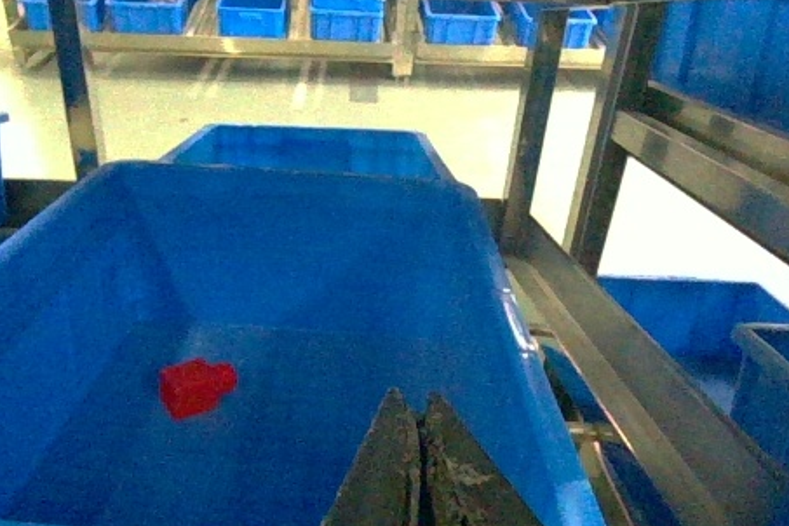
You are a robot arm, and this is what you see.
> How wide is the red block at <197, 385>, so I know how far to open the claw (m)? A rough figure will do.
0.04 m
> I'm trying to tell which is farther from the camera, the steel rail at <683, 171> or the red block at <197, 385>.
the steel rail
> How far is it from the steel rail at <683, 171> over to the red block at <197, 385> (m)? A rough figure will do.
0.61 m
